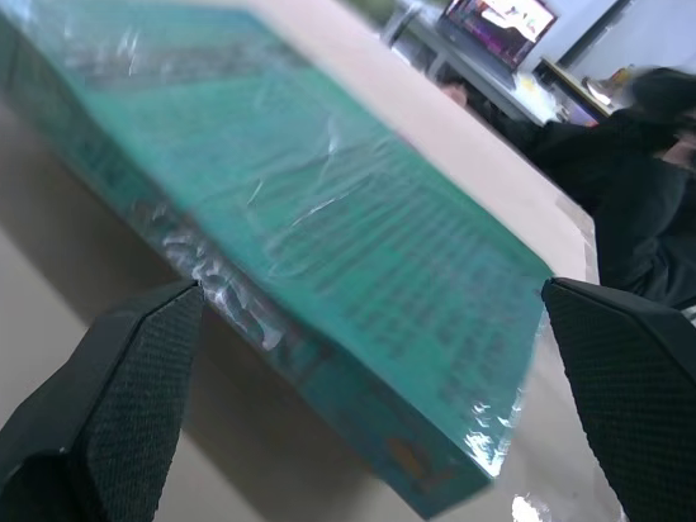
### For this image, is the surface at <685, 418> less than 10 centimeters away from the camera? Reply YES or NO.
YES

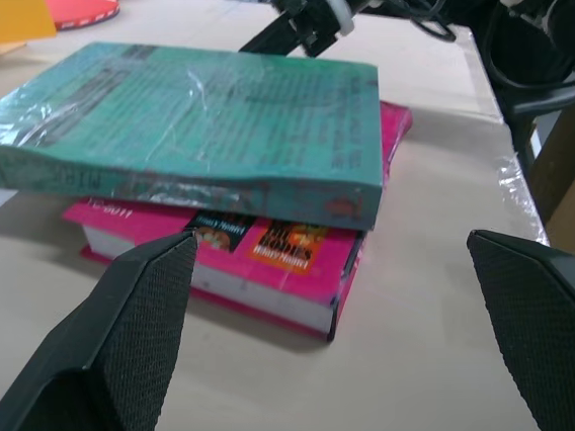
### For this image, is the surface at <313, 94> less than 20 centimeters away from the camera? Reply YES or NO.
NO

